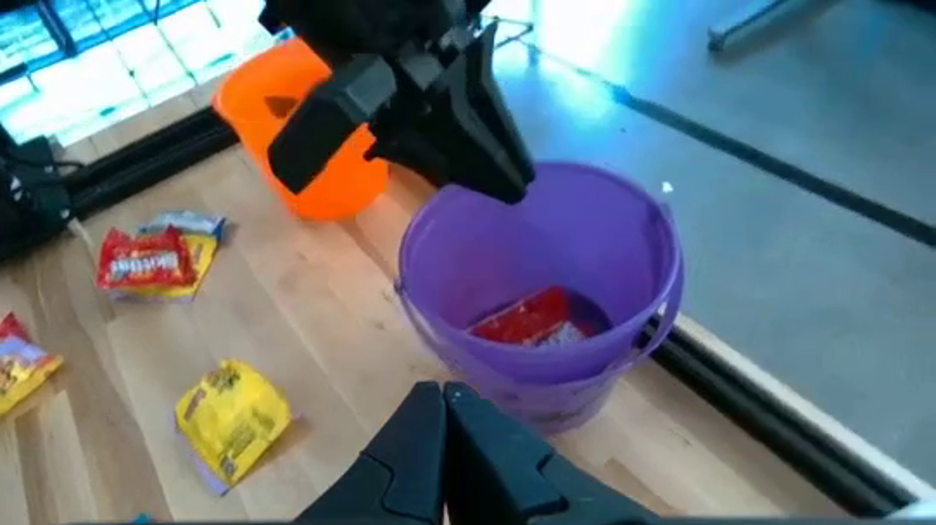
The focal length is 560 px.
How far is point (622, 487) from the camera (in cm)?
32.6
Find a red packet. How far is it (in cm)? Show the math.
Location: (147, 259)
Edge pixels: (100, 259), (188, 256)
Size in the image = sqrt((188 - 100)^2 + (259 - 256)^2) = 88 px
Real size ≈ 7.6 cm
Depth = focal length * real size / size in the image = 560 * 7.6 / 88 = 48.4 cm
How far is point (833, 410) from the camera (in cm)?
117.4
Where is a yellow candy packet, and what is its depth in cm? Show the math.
Location: (232, 410)
Edge pixels: (195, 454), (267, 382)
Size in the image = sqrt((267 - 195)^2 + (454 - 382)^2) = 102 px
Real size ≈ 6.8 cm
Depth = focal length * real size / size in the image = 560 * 6.8 / 102 = 37.3 cm
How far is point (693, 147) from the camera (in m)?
1.78
